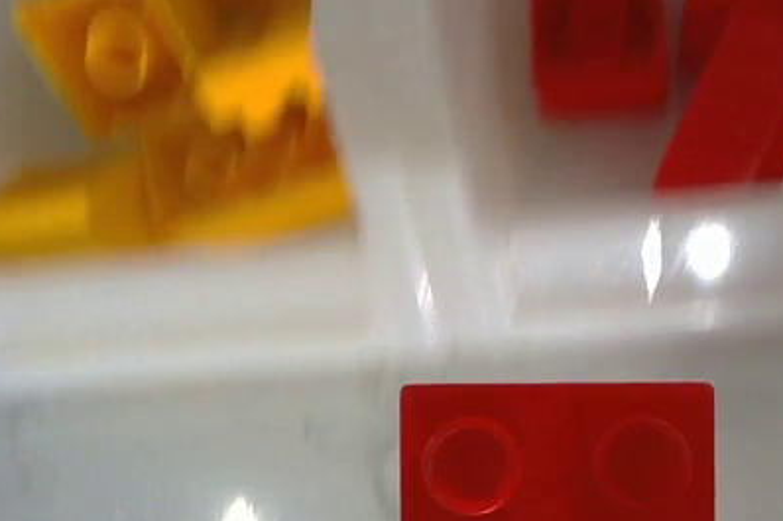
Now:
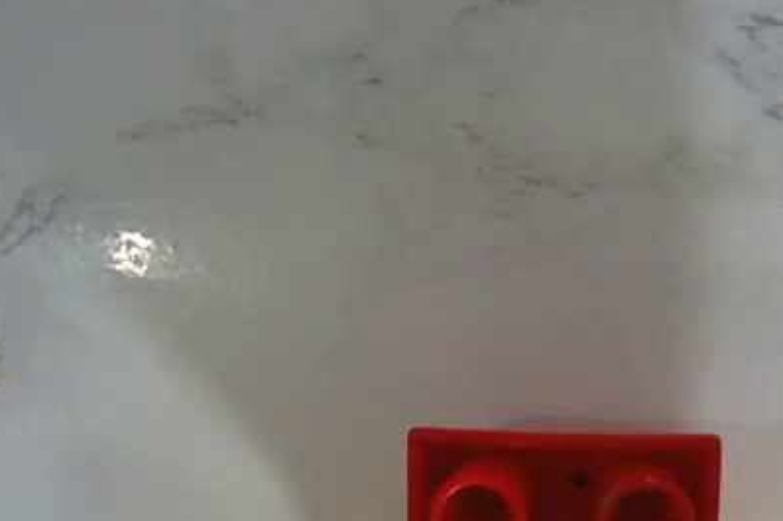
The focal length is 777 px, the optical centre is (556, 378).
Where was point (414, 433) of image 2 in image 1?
moved
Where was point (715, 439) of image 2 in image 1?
moved
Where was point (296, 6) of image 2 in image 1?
out of view
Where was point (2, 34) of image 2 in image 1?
out of view
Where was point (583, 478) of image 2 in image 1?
moved
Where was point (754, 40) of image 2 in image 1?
out of view
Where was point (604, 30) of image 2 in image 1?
out of view
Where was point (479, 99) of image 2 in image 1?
out of view
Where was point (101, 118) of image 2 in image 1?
out of view
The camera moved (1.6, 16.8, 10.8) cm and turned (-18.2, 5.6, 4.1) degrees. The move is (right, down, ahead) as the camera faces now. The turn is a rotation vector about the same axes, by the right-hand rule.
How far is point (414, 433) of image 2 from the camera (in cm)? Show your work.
Same point in image 1: it moved, so can't triangulate
Depth ≈ 8.0 cm
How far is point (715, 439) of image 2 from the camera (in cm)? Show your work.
Same point in image 1: it moved, so can't triangulate
Depth ≈ 8.1 cm
